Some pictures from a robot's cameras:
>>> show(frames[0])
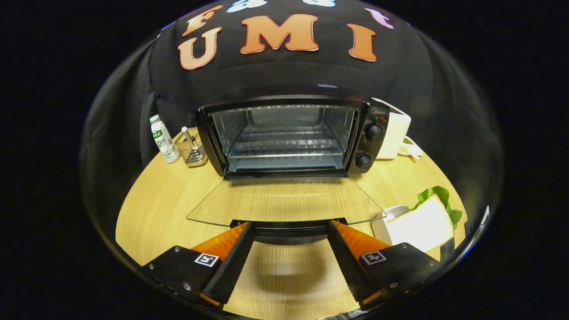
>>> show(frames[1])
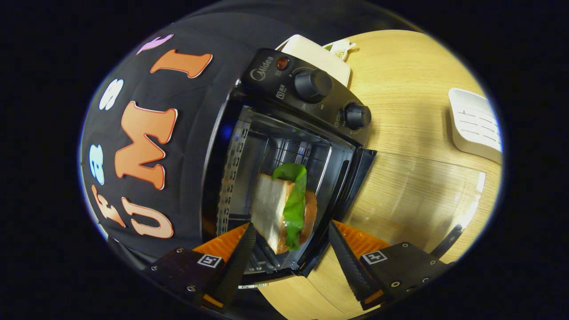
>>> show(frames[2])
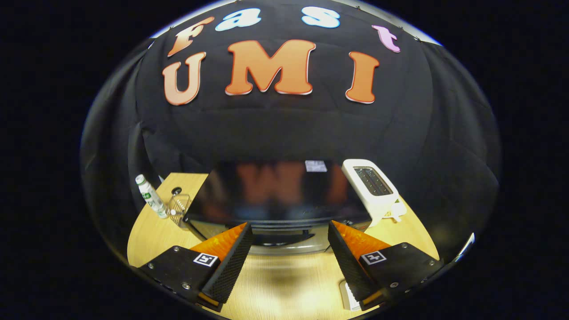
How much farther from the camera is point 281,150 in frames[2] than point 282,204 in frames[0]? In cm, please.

36.3 centimetres

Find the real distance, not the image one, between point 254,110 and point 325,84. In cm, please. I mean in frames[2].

About 30.7 centimetres

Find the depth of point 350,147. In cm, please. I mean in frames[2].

About 63.2 centimetres

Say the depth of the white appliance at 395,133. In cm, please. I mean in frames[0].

About 28.4 centimetres

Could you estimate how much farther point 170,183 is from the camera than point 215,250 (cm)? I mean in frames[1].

About 35.5 centimetres

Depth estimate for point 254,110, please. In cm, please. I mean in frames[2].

About 52.9 centimetres

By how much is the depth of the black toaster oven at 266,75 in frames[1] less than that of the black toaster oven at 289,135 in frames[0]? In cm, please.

31.8 centimetres

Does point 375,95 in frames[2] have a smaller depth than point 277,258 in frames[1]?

Nope

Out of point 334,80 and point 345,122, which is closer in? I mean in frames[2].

Point 334,80

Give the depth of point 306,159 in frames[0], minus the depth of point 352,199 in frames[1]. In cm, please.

13.4 centimetres

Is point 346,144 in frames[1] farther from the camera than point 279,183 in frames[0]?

Nope

